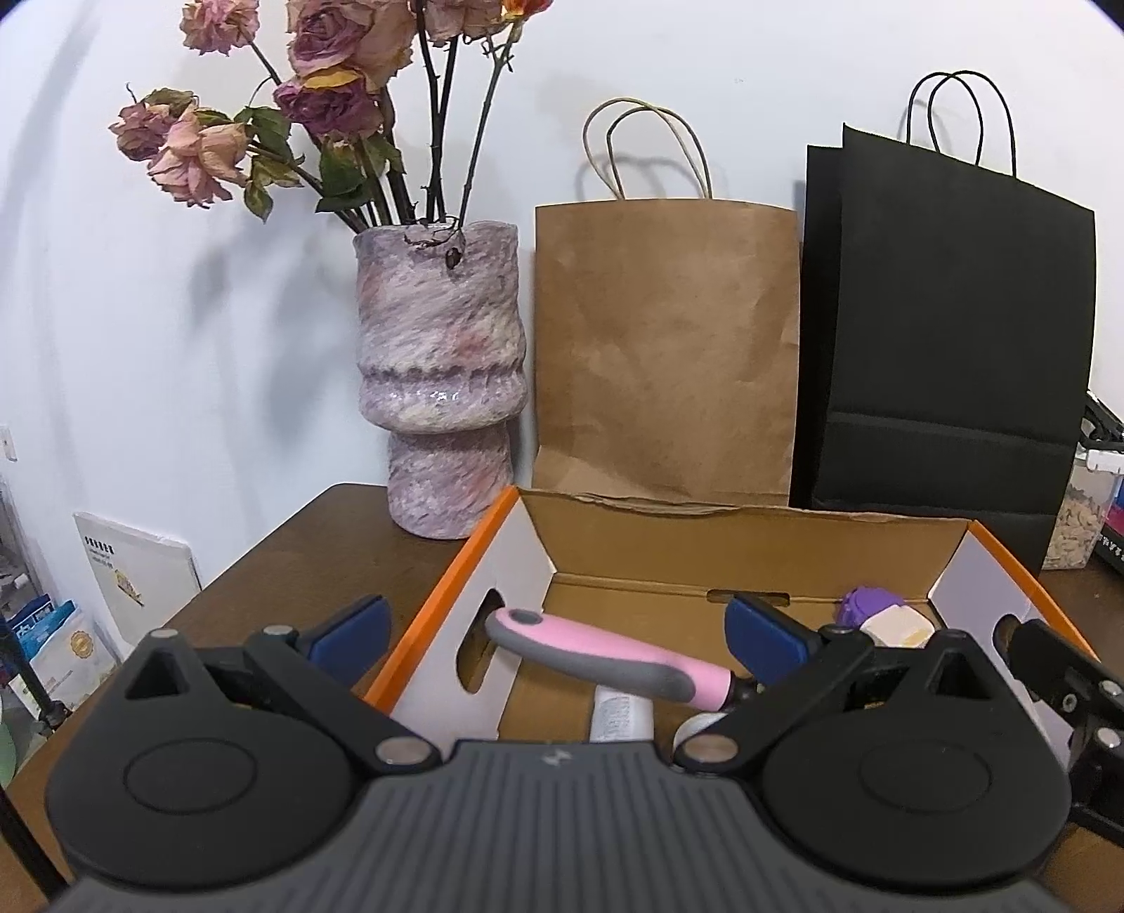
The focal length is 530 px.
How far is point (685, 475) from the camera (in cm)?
38.1
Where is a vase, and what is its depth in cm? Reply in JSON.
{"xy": [442, 340], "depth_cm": 33.6}
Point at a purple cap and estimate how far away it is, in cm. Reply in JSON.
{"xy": [860, 603], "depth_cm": 28.8}
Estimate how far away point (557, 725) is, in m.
0.234
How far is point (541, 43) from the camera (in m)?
0.344
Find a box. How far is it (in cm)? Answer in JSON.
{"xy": [650, 572], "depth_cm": 34.0}
